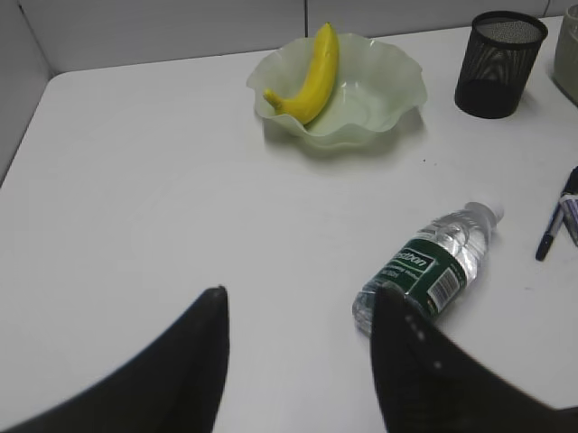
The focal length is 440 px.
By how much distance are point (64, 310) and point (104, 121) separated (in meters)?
0.281

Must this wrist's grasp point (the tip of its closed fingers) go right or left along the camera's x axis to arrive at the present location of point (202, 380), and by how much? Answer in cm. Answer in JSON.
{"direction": "left", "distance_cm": 2.1}

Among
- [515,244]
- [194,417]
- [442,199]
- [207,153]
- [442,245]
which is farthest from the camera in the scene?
[207,153]

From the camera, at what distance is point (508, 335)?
366 mm

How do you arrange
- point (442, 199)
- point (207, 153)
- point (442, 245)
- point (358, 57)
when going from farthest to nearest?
1. point (358, 57)
2. point (207, 153)
3. point (442, 199)
4. point (442, 245)

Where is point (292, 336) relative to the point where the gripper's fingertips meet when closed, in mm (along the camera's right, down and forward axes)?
(0, 80, 252)

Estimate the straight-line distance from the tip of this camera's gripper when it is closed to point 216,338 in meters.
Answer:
0.026

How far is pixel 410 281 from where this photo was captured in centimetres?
33.7

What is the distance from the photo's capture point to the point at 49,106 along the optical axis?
0.618 meters

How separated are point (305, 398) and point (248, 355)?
0.056 metres

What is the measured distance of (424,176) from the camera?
1.613 feet

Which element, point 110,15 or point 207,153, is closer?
point 207,153

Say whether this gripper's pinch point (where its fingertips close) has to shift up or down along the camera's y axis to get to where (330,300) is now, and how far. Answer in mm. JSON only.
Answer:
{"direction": "down", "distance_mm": 54}

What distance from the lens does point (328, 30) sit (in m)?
0.592

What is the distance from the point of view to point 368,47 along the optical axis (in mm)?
590

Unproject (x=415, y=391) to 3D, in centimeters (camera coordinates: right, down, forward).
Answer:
(2.3, 3.6, 8.3)

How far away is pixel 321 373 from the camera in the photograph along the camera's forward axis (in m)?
0.351

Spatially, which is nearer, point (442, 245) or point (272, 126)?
point (442, 245)

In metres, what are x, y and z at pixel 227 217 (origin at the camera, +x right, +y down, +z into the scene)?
(-0.065, 0.019, 0.465)

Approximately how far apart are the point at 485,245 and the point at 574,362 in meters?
0.108

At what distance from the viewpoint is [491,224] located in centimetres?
40.9

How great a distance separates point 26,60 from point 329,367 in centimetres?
56.5

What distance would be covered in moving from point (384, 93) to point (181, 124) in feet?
0.873

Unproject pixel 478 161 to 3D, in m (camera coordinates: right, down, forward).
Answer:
(0.213, -0.044, 0.504)

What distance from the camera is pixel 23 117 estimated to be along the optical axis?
0.588m

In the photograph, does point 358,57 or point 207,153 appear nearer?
point 207,153

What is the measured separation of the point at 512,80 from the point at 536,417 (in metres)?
0.529
